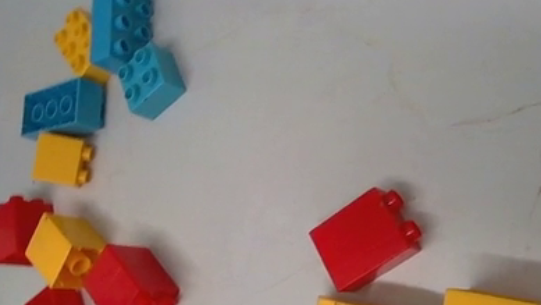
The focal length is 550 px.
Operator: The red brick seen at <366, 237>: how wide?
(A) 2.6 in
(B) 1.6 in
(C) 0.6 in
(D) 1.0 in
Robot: B
